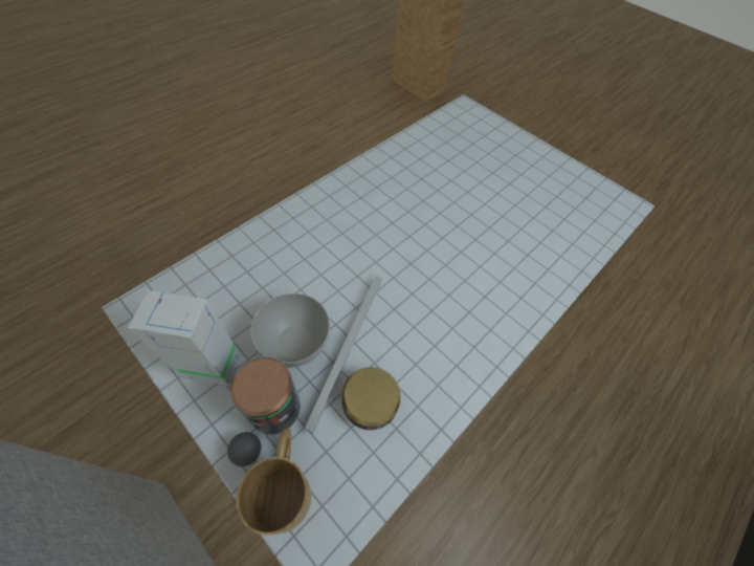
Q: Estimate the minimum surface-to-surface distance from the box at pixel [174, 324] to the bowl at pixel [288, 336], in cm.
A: 2.9 cm
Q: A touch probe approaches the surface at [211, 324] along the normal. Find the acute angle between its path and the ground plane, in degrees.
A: 0 deg
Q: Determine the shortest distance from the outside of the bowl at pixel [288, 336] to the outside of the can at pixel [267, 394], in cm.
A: 1.2 cm
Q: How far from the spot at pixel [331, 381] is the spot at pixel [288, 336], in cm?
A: 10.6 cm
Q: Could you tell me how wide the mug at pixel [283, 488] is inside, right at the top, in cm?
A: 7.3 cm
